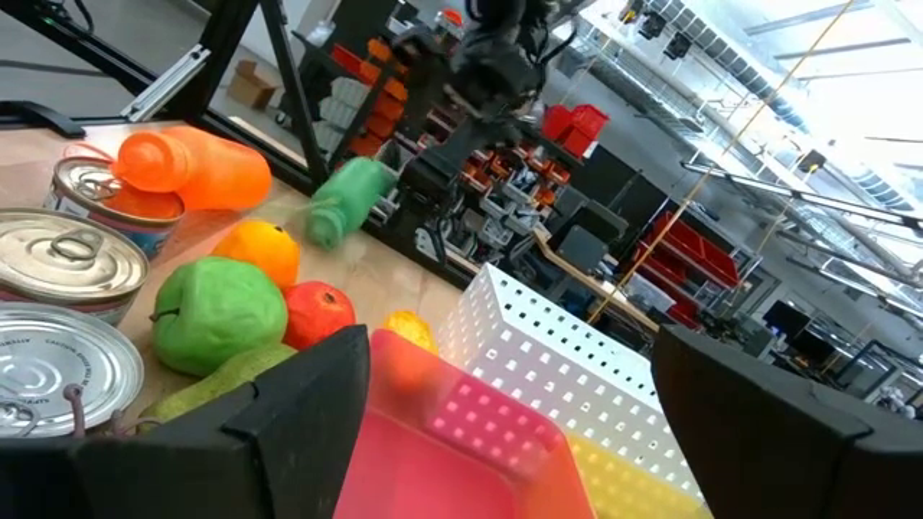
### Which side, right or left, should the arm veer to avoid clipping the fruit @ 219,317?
Right.

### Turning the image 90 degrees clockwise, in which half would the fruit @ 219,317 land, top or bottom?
Top.

